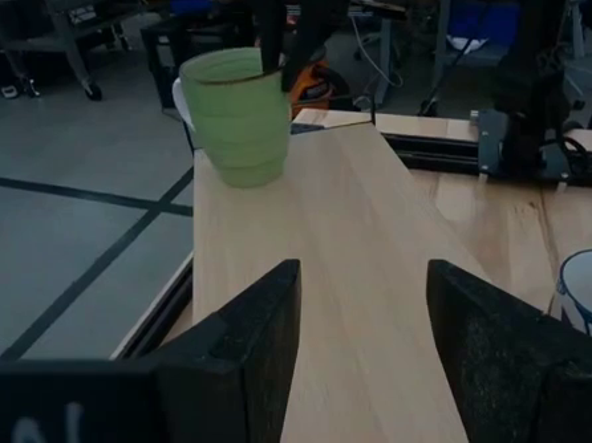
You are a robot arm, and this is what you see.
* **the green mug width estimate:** 8.3 cm
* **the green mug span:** 12.1 cm
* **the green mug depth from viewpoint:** 32.8 cm
